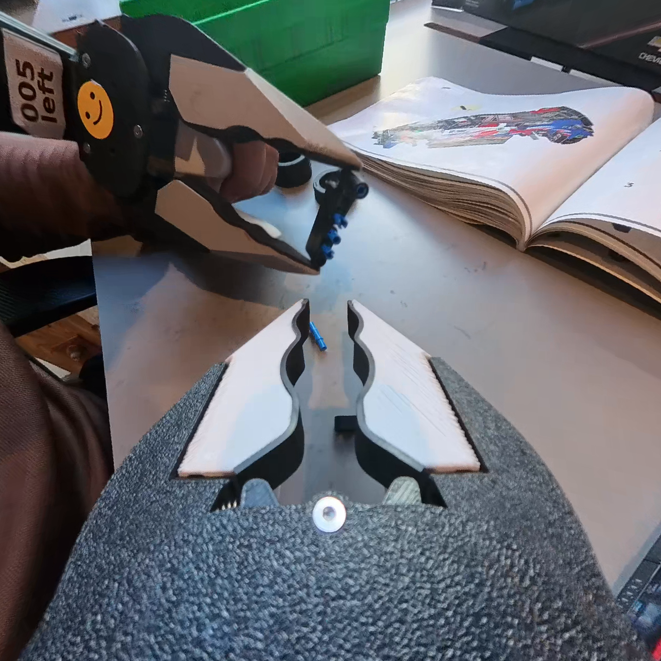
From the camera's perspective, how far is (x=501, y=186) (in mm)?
203

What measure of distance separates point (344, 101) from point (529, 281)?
0.349 m

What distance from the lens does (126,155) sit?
0.514ft

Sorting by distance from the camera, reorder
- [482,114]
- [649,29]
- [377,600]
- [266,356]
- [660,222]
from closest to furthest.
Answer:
[377,600]
[266,356]
[660,222]
[482,114]
[649,29]

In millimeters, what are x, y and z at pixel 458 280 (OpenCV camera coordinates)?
(96, -37, 212)

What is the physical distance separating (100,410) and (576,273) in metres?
0.396

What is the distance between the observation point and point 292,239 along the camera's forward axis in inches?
10.14

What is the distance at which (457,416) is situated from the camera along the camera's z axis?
0.075 meters

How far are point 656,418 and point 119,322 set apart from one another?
0.356 meters

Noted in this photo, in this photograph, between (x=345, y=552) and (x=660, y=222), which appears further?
(x=660, y=222)

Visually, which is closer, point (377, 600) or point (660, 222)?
point (377, 600)

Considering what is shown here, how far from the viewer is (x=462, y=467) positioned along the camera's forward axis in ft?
0.208

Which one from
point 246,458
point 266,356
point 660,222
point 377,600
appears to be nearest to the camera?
point 377,600

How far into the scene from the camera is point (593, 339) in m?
0.177

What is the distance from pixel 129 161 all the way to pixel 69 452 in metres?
0.193

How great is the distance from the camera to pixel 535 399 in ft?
0.534

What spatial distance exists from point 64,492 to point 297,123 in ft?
0.832

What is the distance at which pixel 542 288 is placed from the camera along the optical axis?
20.0 centimetres

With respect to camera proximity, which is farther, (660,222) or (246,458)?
(660,222)

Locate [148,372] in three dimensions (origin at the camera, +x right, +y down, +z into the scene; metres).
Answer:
(-0.130, 0.030, 0.203)

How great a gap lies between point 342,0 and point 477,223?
12.13 inches

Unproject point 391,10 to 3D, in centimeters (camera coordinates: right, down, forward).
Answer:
(11.8, -61.8, 55.4)

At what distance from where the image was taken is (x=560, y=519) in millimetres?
54
